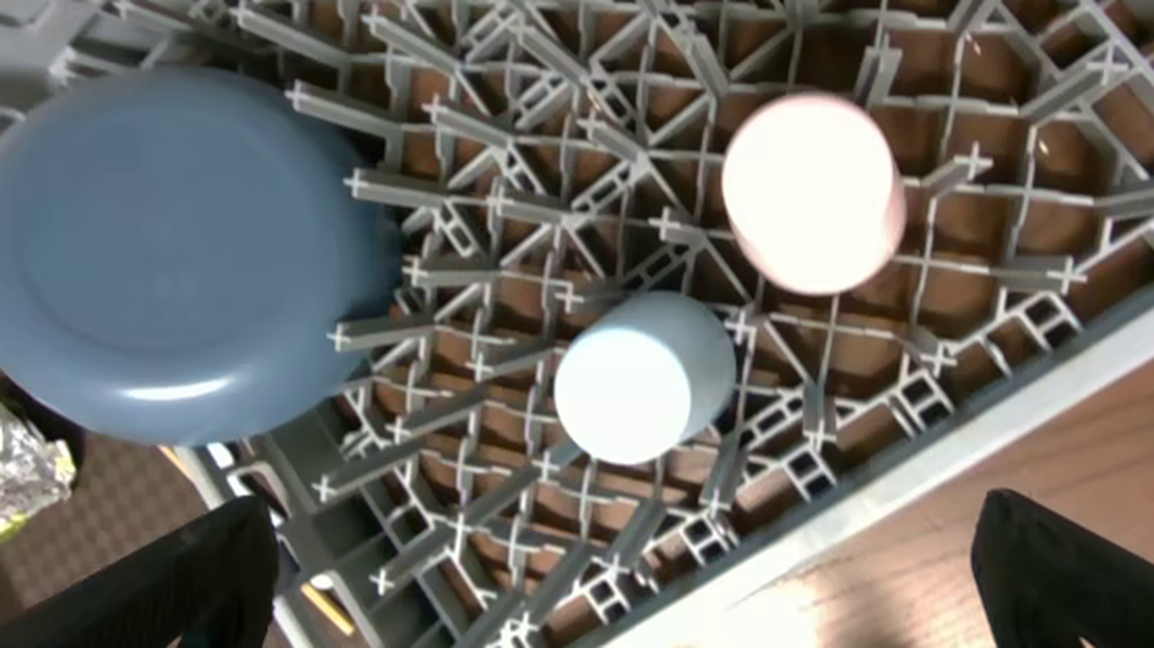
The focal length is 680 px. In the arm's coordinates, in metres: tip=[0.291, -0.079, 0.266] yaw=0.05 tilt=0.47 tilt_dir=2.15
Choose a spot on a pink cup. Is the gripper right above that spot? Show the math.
Pink cup: at (808, 193)
Spot straight below the gripper: (761, 357)
Gap right in the picture ≈ 0.023 m
Gap up in the picture ≈ 0.069 m
Picture right, in the arm's axes = (cos(yaw), sin(yaw)) = (cos(0.05), sin(0.05)) = (0.999, 0.050)
Picture up, in the arm's axes = (-sin(yaw), cos(yaw)) = (-0.050, 0.999)
Move = gap right · picture right + gap up · picture up = 0.023 · (0.999, 0.050) + 0.069 · (-0.050, 0.999) = (0.020, 0.070) m
New position = tip + move = (0.291, -0.079) + (0.020, 0.070) = (0.311, -0.009) m
Distance to move = √(0.020² + 0.070²) = 0.073 m
Lined up (within 0.02 m)? 0.073 ≥ 0.02, so no
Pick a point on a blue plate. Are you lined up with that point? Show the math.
Blue plate: at (166, 253)
Spot straight below the gripper: (761, 357)
Gap right in the picture ≈ -0.264 m
Gap up in the picture ≈ 0.051 m
Picture right, in the arm's axes = (cos(yaw), sin(yaw)) = (cos(0.05), sin(0.05)) = (0.999, 0.050)
Picture up, in the arm's axes = (-sin(yaw), cos(yaw)) = (-0.050, 0.999)
Move = gap right · picture right + gap up · picture up = -0.264 · (0.999, 0.050) + 0.051 · (-0.050, 0.999) = (-0.266, 0.038) m
New position = tip + move = (0.291, -0.079) + (-0.266, 0.038) = (0.025, -0.041) m
Distance to move = √((-0.266)² + 0.038²) = 0.269 m
Lined up (within 0.02 m)? 0.269 ≥ 0.02, so no
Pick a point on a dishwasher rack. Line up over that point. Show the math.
Dishwasher rack: at (971, 348)
Spot straight below the gripper: (761, 357)
Gap right in the picture ≈ 0.100 m
Gap up in the picture ≈ 0.008 m
Picture right, in the arm's axes = (cos(yaw), sin(yaw)) = (cos(0.05), sin(0.05)) = (0.999, 0.050)
Picture up, in the arm's axes = (-sin(yaw), cos(yaw)) = (-0.050, 0.999)
Move = gap right · picture right + gap up · picture up = 0.100 · (0.999, 0.050) + 0.008 · (-0.050, 0.999) = (0.100, 0.013) m
New position = tip + move = (0.291, -0.079) + (0.100, 0.013) = (0.391, -0.066) m
Distance to move = √(0.100² + 0.013²) = 0.101 m
Lined up already (within 0.02 m)? 0.101 ≥ 0.02, so no
